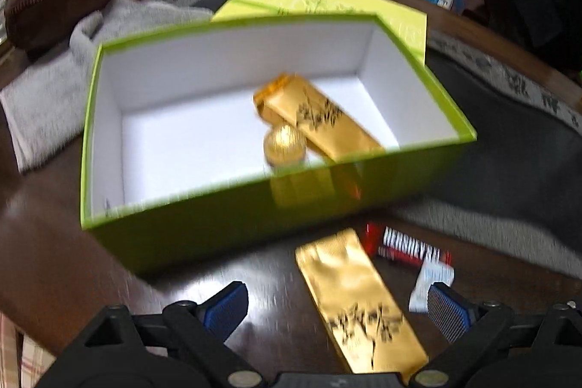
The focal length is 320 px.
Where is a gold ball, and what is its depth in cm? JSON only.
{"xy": [285, 146], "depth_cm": 27.0}
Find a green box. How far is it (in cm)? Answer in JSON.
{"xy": [289, 203], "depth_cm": 21.6}
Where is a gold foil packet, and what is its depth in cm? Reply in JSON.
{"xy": [362, 305], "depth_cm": 23.6}
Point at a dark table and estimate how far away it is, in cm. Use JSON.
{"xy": [255, 267], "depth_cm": 24.7}
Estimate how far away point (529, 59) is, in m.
0.571
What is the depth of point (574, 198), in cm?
39.8
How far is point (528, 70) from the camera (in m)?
0.538
